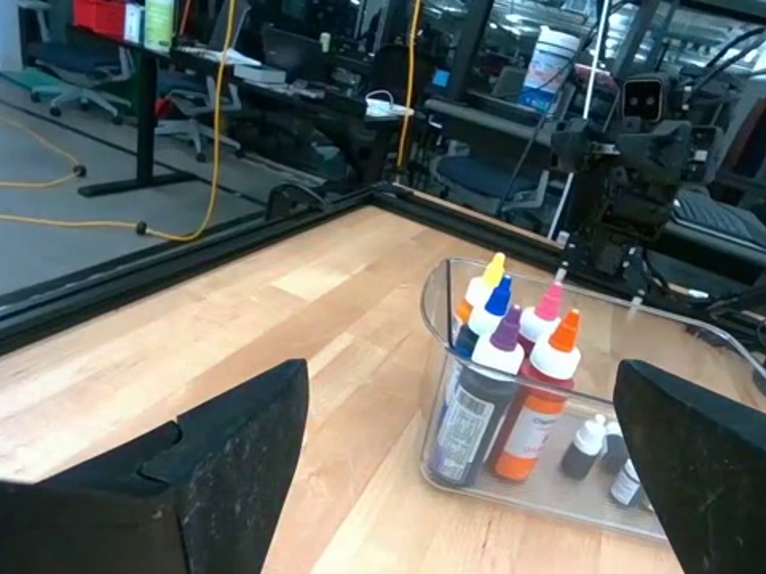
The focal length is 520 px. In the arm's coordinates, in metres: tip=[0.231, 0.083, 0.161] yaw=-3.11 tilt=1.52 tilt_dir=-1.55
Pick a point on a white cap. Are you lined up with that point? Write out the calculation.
White cap: at (591, 436)
Where the gripper would land if it went straight down: below the picture
Error right in the picture ≈ 0.157 m
Error up in the picture ≈ 0.188 m
Picture right, in the arm's axes = (cos(yaw), sin(yaw)) = (cos(-3.11), sin(-3.11)) = (-1.000, -0.032)
Picture up, in the arm's axes = (-sin(yaw), cos(yaw)) = (0.032, -1.000)
Move = error right * picture right + error up * picture up = 0.157 * (-1.000, -0.032) + 0.188 * (0.032, -1.000) = (-0.151, -0.193) m
New position = tip + move = (0.231, 0.083) + (-0.151, -0.193) = (0.080, -0.110) m
Distance to move = sqrt((-0.151)^2 + (-0.193)^2) = 0.245 m
Lined up (within 0.02 m)? 0.245 >= 0.02, so no
